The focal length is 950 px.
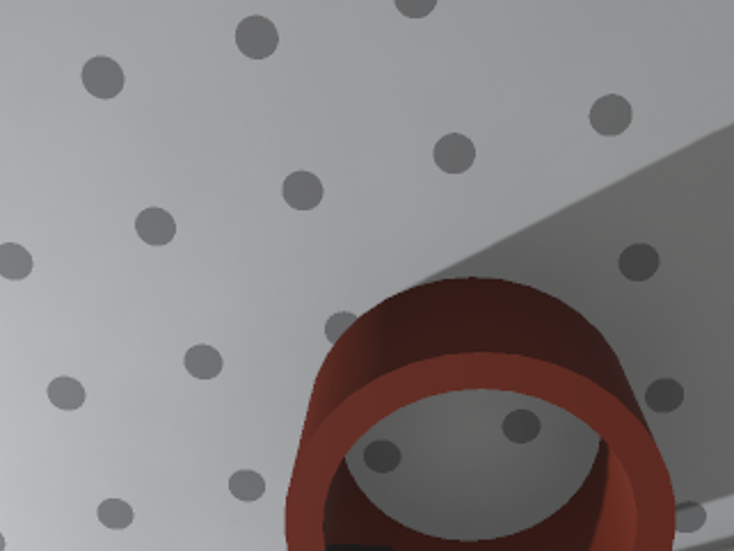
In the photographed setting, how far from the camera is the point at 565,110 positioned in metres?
0.24

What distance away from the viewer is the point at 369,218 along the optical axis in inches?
10.04

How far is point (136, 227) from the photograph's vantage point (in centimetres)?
26.0

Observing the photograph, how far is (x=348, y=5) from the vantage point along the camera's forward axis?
23.6cm

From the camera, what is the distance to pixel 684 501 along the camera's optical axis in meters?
0.28

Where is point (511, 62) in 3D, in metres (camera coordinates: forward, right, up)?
(0.238, 0.037, 0.054)

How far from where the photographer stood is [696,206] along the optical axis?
9.79 inches

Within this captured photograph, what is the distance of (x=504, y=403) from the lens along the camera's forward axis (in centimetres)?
27.2

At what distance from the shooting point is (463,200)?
0.25 m

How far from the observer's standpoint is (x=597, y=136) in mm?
243
